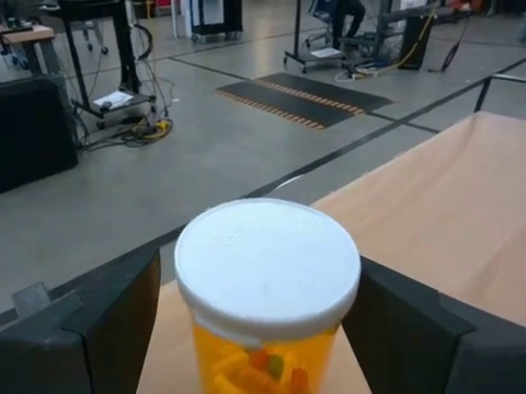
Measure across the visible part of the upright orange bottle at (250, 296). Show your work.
Physical span ≈ 4.0 cm
Edges: (182, 296), (355, 296)
Span in the image = 355 - 182 = 173 px
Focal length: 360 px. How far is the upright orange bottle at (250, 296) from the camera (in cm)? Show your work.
Depth = focal length · physical span / span in the image = 360 · 4.0 / 173 = 8.3 cm
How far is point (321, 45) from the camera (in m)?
4.313
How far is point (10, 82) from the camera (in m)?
2.101
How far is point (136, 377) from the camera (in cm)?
8.5
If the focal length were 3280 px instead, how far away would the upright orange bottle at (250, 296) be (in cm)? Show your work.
Depth = focal length · physical span / span in the image = 3280 · 4.0 / 173 = 75.8 cm
